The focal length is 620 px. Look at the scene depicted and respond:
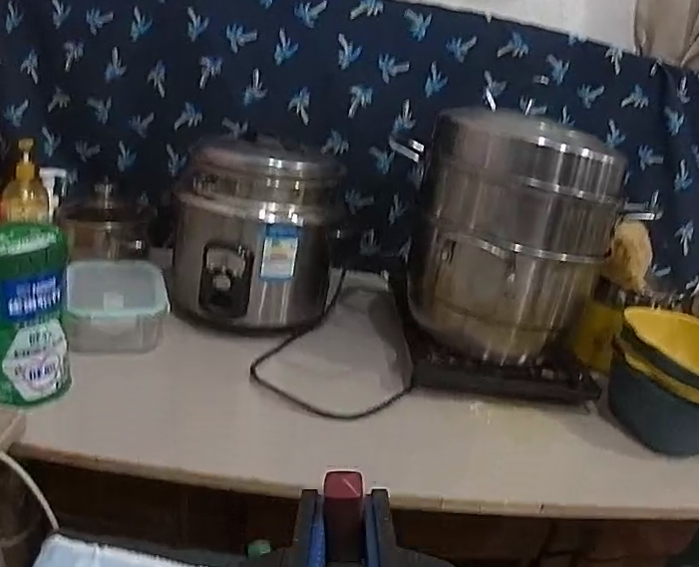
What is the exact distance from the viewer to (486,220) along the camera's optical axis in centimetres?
75.6

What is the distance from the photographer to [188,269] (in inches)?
33.01

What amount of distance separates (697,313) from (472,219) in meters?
0.610

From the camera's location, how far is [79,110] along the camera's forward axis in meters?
1.035

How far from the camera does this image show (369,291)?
113.2cm

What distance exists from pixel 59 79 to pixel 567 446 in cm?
104.6

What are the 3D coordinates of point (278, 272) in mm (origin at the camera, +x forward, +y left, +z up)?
(838, 97, 16)

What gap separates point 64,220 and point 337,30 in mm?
558

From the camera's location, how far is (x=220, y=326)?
885 mm

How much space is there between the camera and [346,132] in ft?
3.470

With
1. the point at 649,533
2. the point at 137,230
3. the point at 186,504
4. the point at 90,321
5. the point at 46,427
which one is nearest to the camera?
the point at 46,427

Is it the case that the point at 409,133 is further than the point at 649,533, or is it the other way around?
the point at 409,133

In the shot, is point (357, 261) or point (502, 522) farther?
point (357, 261)

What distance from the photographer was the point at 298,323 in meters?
0.896

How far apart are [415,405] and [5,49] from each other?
97.4 cm

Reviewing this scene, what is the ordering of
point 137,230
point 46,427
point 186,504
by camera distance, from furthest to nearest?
point 137,230, point 186,504, point 46,427

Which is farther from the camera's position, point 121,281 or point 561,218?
point 121,281

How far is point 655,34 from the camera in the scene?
1.083m

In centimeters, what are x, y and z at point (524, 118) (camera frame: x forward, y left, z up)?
(75.6, -22.6, 21.8)

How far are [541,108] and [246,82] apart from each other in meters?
0.524

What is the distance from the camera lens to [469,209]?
766mm

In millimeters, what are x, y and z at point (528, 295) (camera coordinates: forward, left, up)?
(769, -231, -13)

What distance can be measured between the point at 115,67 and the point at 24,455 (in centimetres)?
72.9
